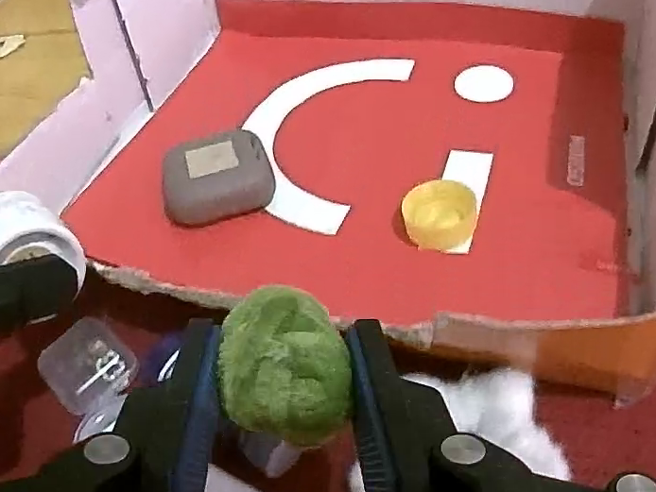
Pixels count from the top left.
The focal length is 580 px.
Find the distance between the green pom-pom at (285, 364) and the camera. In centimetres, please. 10 centimetres.
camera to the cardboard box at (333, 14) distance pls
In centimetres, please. 34 centimetres.
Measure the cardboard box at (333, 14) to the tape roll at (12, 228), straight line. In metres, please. Approximately 0.24 metres.
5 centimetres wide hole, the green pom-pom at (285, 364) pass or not Yes
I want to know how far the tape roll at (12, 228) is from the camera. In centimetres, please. Roughly 16 centimetres.
